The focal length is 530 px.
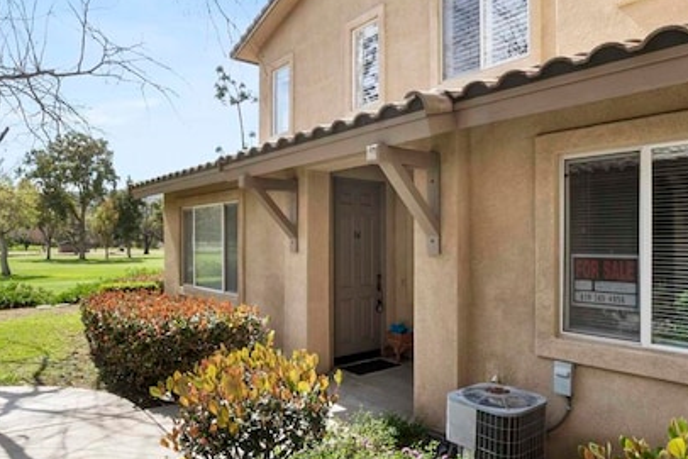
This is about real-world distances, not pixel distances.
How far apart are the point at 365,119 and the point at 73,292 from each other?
1715 cm

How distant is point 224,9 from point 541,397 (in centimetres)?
465

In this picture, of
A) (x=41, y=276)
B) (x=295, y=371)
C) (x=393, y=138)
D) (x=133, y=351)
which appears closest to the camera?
(x=295, y=371)

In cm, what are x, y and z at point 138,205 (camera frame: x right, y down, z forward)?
(-2161, -242, 5646)

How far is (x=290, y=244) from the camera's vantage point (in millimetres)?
8798

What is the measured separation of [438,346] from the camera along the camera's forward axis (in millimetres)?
6171

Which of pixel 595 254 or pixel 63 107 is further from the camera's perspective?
pixel 63 107

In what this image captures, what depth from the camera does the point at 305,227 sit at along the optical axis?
850cm

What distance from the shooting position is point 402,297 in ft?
31.9

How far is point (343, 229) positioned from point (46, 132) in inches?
192

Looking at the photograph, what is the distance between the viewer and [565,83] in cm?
409

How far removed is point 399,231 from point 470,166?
12.6 feet

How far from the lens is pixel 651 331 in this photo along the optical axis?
4527 mm

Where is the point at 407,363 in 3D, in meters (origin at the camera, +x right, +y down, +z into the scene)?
(1.14, 2.38, 9.18)

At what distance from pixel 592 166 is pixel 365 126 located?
2318 mm

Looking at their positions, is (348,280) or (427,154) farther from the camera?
(348,280)

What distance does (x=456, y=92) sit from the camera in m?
5.01

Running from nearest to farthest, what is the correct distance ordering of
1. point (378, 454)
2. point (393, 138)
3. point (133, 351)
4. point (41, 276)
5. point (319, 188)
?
1. point (378, 454)
2. point (393, 138)
3. point (133, 351)
4. point (319, 188)
5. point (41, 276)

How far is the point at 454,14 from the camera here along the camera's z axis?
7423 mm

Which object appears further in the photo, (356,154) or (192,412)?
(356,154)

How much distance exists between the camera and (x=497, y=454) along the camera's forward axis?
456 cm

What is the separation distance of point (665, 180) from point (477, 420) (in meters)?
2.71

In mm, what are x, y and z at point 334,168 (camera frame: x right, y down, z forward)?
(-136, -959, 8438)
